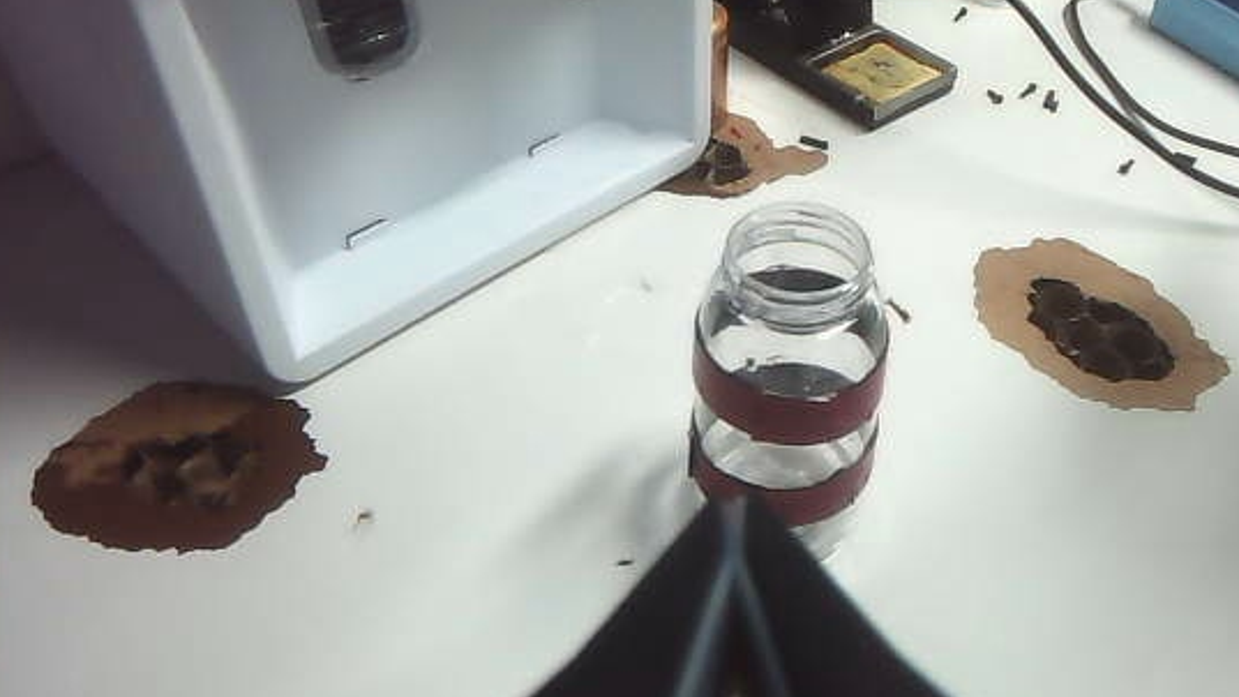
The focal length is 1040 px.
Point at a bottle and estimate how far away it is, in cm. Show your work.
Position in the image: (790, 321)
Edges: (692, 364), (880, 389)
Span in the image = √((880 - 692)² + (389 - 364)²) = 190 px
Real span ≈ 5.7 cm
Distance = focal length × real span / span in the image = 1040 × 5.7 / 190 = 31.2 cm
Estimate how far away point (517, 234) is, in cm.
47.2
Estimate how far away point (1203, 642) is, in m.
0.347
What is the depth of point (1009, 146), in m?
0.561
